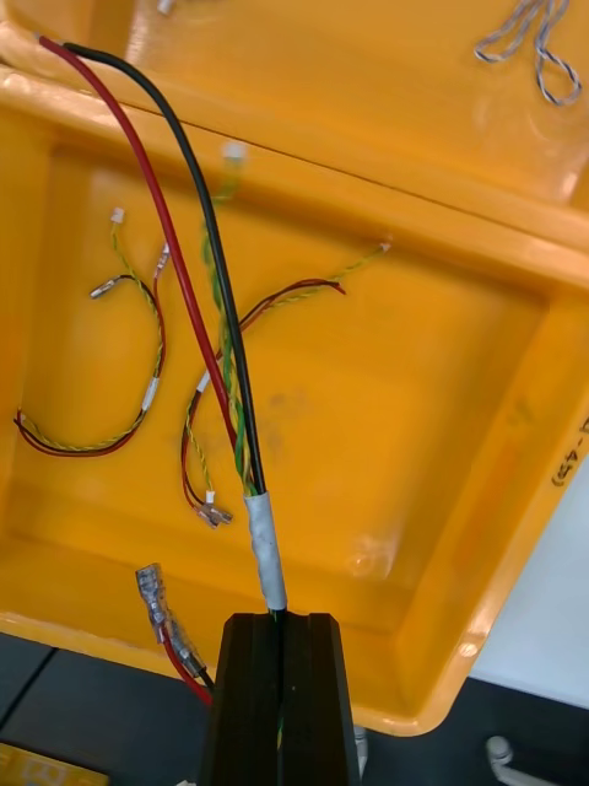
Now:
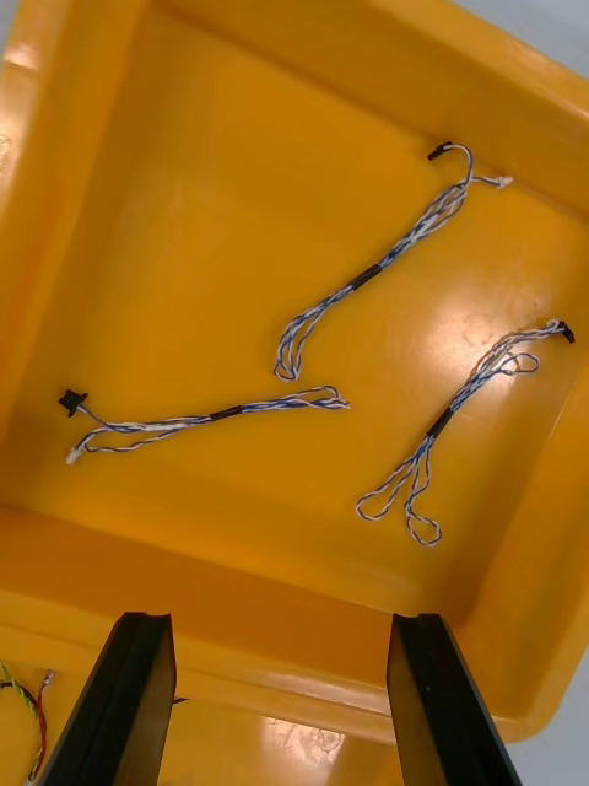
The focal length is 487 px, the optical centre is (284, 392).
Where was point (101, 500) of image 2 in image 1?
[198, 62]
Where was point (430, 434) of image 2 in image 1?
out of view
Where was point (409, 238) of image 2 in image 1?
out of view
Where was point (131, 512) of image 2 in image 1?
[229, 76]
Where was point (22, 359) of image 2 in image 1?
out of view
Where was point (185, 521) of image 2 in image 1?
[286, 84]
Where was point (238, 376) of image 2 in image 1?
out of view
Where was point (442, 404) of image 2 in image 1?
out of view
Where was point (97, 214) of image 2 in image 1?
out of view
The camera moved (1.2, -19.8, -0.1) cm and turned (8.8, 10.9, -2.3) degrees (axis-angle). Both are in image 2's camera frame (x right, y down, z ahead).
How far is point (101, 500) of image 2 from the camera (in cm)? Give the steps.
Same point in image 1: (198, 62)
Lens distortion: small
Without the rotation = (198, 62) rotated by (-8.8, -10.9, 2.3) degrees = (122, 144)
Parallax in y = 144 − 500 = -356 px
Pixels from centre = 144 − 392 = -248 px
Depth = (focal length × move down − pixels from centre × move ahead) / parallax = (487 × (-19.8) − (-248) × (-0.1)) / (-356) = (-9642.6 − 24.8) / (-356) = -9667.4 / (-356) = 27.2 cm
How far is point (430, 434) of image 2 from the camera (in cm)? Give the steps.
Same point in image 1: out of view, so can't triangulate
Depth ≈ 28.6 cm
